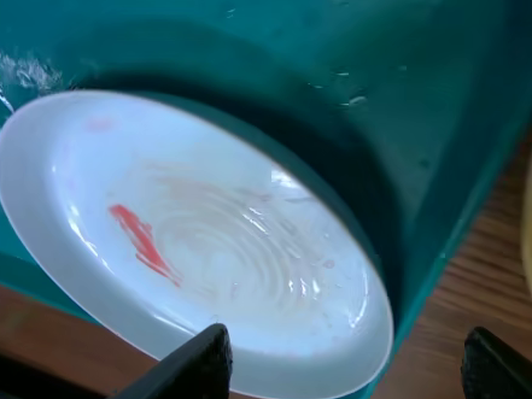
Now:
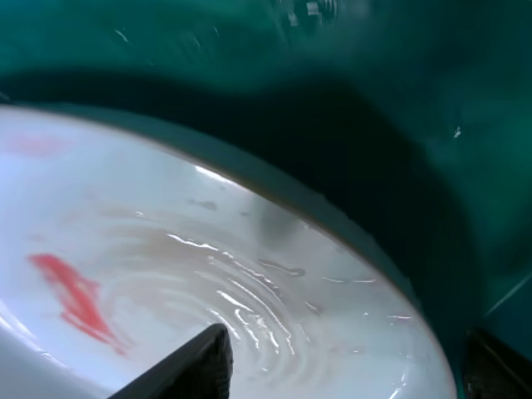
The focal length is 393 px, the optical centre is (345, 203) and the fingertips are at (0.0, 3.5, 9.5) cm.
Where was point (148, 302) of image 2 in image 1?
[185, 237]
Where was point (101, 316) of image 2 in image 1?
[158, 253]
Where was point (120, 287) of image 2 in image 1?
[165, 227]
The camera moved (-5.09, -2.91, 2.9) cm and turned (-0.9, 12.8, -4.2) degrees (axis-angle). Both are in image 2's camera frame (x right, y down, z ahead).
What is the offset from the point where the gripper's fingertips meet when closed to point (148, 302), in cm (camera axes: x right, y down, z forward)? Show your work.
Same point in image 1: (185, 237)
Lens distortion: small
Corrected for the turn = (185, 237) rotated by (0.9, -12.8, 4.2) degrees = (68, 218)
Disparity in y = 218 - 302 = -84 px
Pixels from centre = 218 - 203 = 15 px
Depth = (focal length * move down - pixels from centre * move ahead) / disparity = (393 * (-2.91) - 15 * 2.9) / (-84) = (-1143.63 - 43.5) / (-84) = -1187.13 / (-84) = 14.1 cm
Right of the camera = (x - centre x) * depth / focal length = (148 - 345) * 14.1 / 393 = -7.1 cm
Down from the camera = (y - centre y) * depth / focal length = (302 - 203) * 14.1 / 393 = 3.6 cm
From the fingertips = (right, down, depth) - fingertips = (-7.1, 3.6, 14.1) - (0.0, 3.5, 9.5) = (-7.1, 0.1, 4.6) cm
If I closed now, would that point be between the fingertips? no
